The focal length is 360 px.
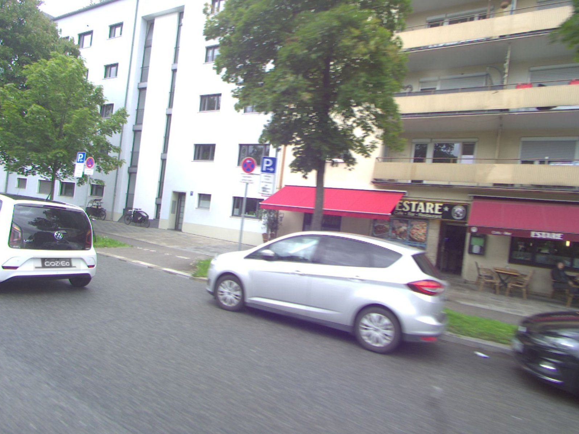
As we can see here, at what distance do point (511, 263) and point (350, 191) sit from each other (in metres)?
6.77

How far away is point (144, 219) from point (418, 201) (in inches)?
640

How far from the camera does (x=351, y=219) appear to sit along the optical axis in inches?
652

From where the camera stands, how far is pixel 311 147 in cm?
865

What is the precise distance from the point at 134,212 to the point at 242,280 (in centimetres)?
1877

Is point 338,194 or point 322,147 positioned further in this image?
point 338,194

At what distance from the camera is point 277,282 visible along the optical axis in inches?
229

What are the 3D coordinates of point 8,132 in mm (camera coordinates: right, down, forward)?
(-11431, -3317, 14281)

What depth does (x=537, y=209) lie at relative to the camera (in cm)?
1254

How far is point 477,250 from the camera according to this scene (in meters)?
14.0

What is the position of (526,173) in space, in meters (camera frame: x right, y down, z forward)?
(8.51, -1.49, 13.12)

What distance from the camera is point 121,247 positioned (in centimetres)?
1348

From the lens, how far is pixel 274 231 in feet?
58.1

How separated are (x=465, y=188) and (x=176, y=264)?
11.1 m

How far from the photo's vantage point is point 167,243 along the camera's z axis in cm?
1576

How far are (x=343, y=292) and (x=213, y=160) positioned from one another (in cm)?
1718

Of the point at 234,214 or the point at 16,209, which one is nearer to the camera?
the point at 16,209

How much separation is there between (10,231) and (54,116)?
12803 mm

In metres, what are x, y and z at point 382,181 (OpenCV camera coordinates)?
(3.98, -1.46, 15.52)

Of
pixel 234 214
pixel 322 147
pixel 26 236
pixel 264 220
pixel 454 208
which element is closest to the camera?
pixel 26 236

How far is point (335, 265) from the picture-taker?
5.59 meters

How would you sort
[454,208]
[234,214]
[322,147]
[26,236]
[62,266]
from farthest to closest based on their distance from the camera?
1. [234,214]
2. [454,208]
3. [322,147]
4. [62,266]
5. [26,236]

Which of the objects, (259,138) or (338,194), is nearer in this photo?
(259,138)
